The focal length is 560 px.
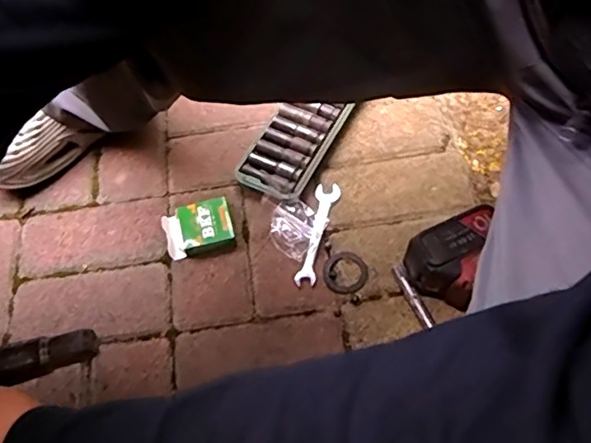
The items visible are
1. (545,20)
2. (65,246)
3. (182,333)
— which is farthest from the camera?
(65,246)

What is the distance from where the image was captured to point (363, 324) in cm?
65.5

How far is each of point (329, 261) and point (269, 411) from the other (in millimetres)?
446

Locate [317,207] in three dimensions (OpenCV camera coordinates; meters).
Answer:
(0.029, -0.019, 0.737)

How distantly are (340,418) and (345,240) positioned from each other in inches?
18.93

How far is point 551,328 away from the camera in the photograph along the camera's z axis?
0.225 meters

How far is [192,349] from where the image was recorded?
653mm

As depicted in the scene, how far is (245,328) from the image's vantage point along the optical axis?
0.661m

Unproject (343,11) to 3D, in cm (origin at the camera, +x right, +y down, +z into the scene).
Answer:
(3.7, -16.2, 43.0)

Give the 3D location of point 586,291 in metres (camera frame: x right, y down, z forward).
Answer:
(0.120, 0.029, 0.231)

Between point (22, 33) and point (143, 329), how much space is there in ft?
1.470

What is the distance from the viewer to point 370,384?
0.248m

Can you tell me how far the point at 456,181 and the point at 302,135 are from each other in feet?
0.714

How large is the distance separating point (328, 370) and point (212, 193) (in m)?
0.514

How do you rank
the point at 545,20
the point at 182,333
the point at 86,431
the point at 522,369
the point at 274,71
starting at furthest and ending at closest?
the point at 182,333, the point at 274,71, the point at 545,20, the point at 86,431, the point at 522,369

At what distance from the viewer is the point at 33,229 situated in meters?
0.748

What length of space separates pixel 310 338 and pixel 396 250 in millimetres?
156

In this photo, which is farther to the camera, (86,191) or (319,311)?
(86,191)

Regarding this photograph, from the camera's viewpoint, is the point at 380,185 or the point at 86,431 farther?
the point at 380,185

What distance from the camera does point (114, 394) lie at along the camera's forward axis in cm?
63.1

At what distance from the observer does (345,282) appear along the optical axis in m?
0.680

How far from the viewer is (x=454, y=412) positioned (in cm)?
22.3

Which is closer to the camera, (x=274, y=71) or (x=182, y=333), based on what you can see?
(x=274, y=71)
